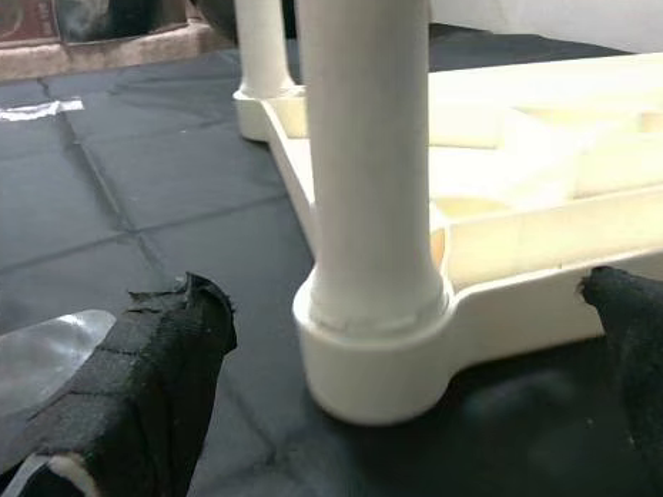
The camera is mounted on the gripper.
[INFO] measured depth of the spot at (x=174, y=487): 8.1 centimeters
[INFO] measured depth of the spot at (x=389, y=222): 16.7 centimeters
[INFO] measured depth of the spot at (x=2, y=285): 30.3 centimeters
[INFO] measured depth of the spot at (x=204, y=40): 116.0 centimeters
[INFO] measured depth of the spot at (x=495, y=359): 21.8 centimeters
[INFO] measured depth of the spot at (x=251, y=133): 48.5 centimeters
